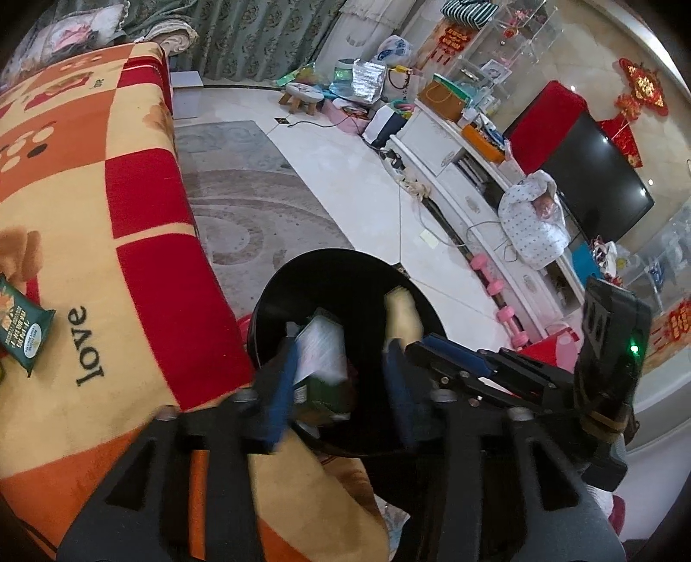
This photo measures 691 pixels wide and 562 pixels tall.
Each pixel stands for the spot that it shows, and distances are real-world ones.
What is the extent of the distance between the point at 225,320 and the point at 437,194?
1.521 meters

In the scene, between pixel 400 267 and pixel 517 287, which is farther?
pixel 517 287

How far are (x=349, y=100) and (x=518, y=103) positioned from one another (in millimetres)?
1182

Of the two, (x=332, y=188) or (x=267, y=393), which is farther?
(x=332, y=188)

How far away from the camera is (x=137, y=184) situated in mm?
182

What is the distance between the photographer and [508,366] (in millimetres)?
161

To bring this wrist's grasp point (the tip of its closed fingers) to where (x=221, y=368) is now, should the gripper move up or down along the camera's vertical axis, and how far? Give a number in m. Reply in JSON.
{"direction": "down", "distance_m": 0.019}

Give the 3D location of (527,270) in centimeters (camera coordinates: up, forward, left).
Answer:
(6.3, 116.8, -98.9)

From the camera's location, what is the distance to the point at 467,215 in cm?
135.4

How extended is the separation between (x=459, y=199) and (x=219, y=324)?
1.497 meters

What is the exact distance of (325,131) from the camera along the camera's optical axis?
4.845 feet

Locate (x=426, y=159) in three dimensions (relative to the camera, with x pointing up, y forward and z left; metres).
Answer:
(0.744, 1.432, -0.510)

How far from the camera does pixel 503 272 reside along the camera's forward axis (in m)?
1.264

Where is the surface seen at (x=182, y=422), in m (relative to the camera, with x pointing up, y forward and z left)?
(-0.046, 0.068, 0.053)

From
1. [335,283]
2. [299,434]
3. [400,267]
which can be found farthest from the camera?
[400,267]

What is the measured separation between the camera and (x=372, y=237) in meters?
1.087

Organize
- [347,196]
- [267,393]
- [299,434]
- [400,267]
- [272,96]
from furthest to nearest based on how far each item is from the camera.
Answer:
[272,96] > [347,196] > [400,267] > [299,434] > [267,393]

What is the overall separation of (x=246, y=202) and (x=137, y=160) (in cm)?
71.6

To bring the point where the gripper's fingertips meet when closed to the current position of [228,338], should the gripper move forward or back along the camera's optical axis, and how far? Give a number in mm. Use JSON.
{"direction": "forward", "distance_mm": 34}

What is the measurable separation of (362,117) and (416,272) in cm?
120.9

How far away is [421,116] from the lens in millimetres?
1322

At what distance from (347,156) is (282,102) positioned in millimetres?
655

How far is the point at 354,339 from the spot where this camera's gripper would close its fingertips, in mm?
239

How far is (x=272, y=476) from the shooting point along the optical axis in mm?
125

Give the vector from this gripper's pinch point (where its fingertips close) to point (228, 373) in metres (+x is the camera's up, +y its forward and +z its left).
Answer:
(-0.022, 0.019, 0.071)

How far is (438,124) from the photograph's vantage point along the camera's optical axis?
1.267 meters

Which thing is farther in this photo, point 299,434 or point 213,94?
point 213,94
